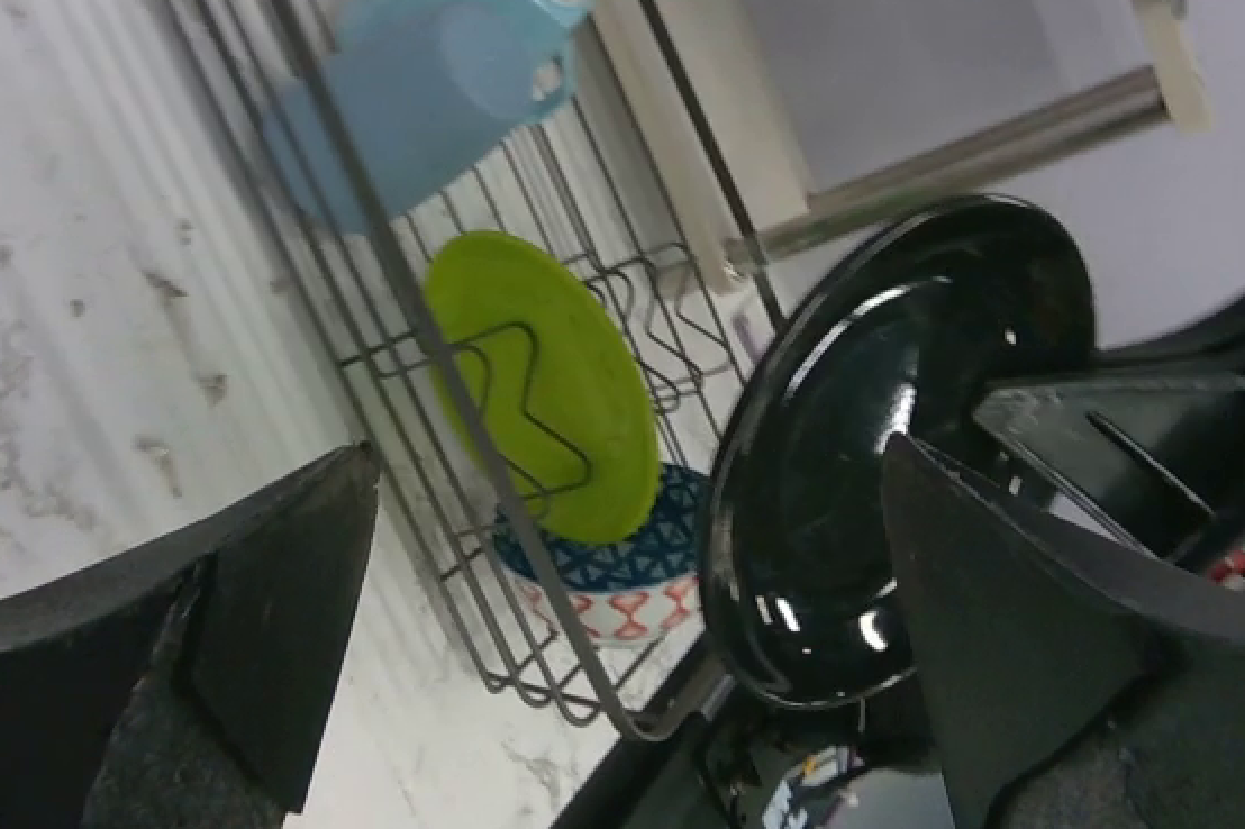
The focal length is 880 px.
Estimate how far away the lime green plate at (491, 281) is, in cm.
38.1
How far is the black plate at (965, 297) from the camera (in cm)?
23.0
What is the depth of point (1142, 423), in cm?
26.5
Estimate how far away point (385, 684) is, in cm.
39.4
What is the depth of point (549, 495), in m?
0.410
